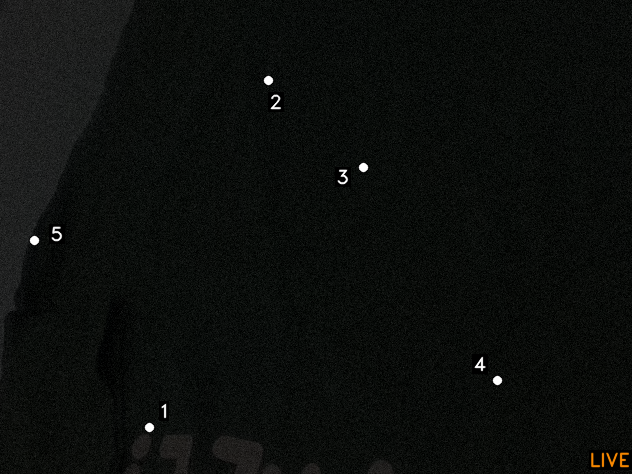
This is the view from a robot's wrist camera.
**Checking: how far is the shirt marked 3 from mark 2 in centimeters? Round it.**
12 cm or so.

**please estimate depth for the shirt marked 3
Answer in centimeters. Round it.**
Depth: 43 cm.

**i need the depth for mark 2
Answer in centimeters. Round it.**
Around 52 cm.

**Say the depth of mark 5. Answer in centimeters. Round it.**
Maybe 58 cm.

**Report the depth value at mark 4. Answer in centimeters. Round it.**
It's about 33 cm away.

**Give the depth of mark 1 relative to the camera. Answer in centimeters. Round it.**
Maybe 44 cm.

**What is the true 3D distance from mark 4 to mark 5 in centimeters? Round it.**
Best guess: 38 cm.

